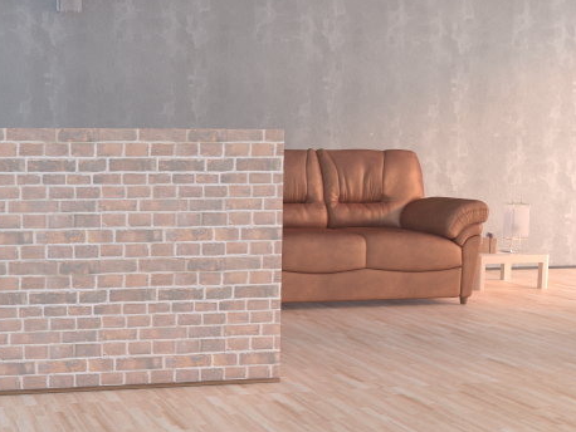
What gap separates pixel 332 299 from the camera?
6847 millimetres

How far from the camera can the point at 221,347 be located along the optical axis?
4.61m

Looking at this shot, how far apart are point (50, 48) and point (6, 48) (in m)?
0.31

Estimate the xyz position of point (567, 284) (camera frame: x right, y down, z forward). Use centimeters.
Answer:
(199, 50, 832)

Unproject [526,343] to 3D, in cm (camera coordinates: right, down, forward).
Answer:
(120, 65, 580)

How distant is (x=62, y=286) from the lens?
4366 millimetres

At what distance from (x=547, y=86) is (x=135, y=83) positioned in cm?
333

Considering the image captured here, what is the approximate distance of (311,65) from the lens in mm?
8551

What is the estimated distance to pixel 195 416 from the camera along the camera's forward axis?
4.06m

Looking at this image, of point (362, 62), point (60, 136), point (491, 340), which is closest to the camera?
point (60, 136)

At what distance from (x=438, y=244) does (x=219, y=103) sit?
2166 mm

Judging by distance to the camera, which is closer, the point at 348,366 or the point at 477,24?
the point at 348,366

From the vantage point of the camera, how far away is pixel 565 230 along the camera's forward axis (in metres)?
9.39

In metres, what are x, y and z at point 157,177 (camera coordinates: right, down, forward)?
(-0.52, -0.15, 4.47)

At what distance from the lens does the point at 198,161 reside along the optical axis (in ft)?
14.9

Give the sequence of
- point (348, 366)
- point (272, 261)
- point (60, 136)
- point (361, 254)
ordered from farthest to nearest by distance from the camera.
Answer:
point (361, 254), point (348, 366), point (272, 261), point (60, 136)

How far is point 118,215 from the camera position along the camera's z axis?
4426mm

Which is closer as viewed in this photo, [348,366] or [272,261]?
[272,261]

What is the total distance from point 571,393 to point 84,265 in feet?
6.67

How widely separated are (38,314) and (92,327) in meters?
0.23

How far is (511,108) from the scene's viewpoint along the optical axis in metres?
9.15

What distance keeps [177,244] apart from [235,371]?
59cm

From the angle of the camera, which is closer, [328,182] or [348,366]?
[348,366]
